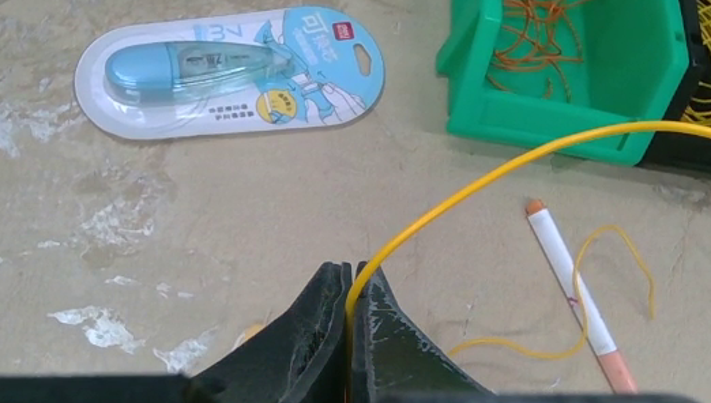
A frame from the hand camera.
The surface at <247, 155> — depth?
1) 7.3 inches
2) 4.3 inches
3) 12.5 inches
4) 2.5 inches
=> 3
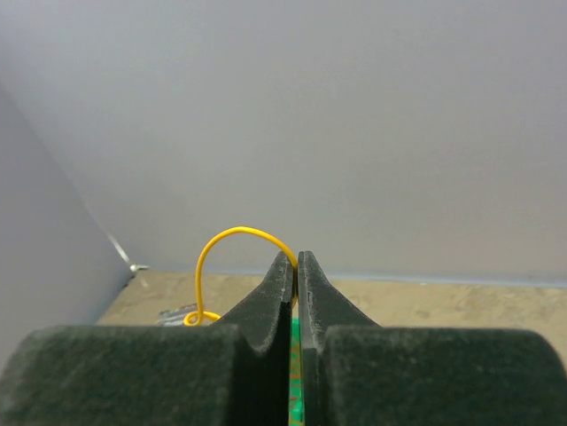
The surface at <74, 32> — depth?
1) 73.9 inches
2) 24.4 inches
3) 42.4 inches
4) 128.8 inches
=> 2
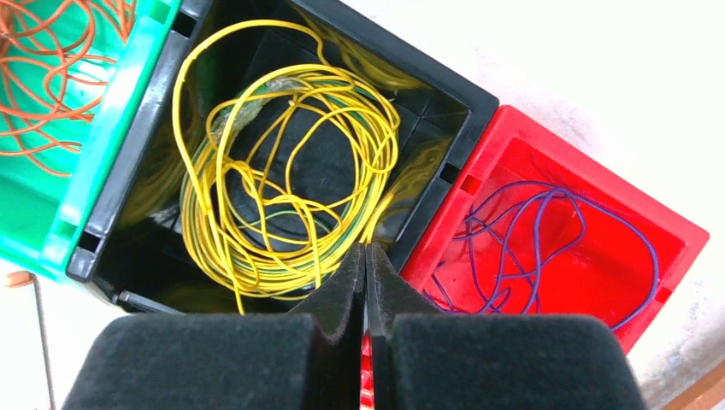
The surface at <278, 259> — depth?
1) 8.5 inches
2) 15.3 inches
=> 1
